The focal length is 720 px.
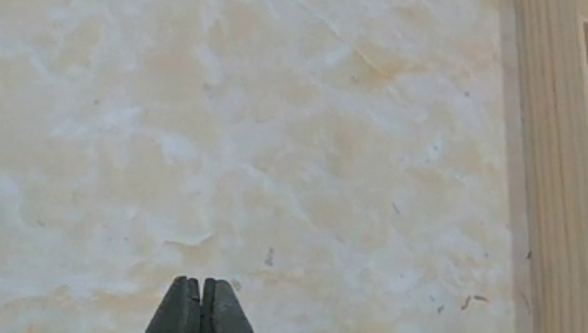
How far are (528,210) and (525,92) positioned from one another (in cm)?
8.6

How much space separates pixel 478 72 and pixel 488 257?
5.15 inches

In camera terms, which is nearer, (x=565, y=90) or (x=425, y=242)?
(x=425, y=242)

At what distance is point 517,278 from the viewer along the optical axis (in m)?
0.451

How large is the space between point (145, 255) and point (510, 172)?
0.839 feet

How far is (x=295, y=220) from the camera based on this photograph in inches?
15.28

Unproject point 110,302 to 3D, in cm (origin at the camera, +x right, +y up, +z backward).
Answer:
(-8.5, -6.2, -32.1)

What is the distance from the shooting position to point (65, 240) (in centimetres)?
32.2

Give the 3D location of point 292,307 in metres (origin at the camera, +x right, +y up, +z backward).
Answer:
(-0.002, -0.072, -0.367)

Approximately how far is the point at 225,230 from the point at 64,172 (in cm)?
8.6

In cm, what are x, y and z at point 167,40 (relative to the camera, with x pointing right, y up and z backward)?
(-7.0, 6.8, -39.1)

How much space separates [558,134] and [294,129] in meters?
0.176

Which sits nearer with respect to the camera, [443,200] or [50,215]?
[50,215]

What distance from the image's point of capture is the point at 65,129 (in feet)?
1.123

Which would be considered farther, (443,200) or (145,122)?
(443,200)

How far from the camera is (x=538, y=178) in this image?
47.7cm

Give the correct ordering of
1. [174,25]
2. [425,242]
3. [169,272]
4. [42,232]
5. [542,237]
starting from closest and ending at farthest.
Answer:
[42,232], [169,272], [174,25], [425,242], [542,237]

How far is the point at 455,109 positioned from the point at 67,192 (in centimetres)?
26.1

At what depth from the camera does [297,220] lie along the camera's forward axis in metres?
0.388

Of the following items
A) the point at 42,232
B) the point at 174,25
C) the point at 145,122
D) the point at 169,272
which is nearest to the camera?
the point at 42,232

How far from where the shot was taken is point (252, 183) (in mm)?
384

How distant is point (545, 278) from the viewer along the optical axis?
446 millimetres

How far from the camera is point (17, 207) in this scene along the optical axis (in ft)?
1.037
